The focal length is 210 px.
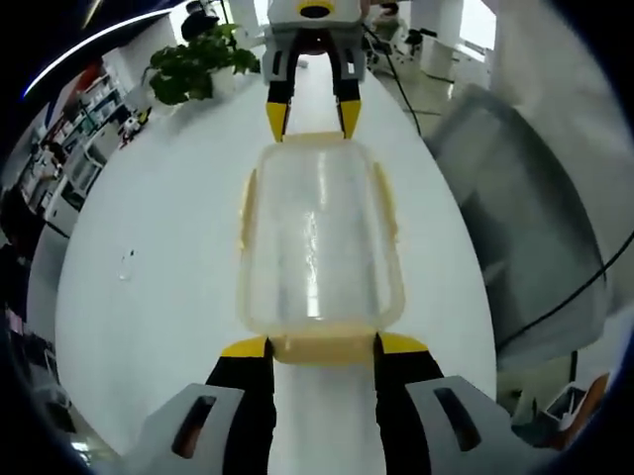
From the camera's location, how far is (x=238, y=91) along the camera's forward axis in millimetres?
548

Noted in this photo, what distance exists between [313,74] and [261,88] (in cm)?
19.0

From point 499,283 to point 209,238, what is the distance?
44.8 cm

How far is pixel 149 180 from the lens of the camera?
37.4cm

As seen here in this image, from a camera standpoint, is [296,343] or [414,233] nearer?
[296,343]

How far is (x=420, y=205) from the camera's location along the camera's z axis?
290 millimetres

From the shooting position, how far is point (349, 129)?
190 millimetres

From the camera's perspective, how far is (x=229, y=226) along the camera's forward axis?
0.957 ft

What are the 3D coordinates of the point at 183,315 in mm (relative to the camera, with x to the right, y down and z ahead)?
(-192, 107, 230)

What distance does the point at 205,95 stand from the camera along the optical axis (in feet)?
1.58

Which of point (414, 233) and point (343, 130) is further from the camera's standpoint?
point (414, 233)

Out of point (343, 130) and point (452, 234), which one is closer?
point (343, 130)

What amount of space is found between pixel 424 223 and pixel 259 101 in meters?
0.53

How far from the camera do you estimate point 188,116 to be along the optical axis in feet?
1.69

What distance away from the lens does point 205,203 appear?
0.32m

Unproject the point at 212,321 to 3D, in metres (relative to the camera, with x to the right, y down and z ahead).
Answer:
(-0.141, 0.107, 0.228)

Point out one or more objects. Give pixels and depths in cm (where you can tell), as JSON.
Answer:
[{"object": "potted plant", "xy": [193, 64]}, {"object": "clear plastic food container", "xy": [319, 242]}, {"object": "white desk", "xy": [149, 297], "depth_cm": 24.2}]

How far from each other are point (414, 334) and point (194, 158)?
51.7 cm
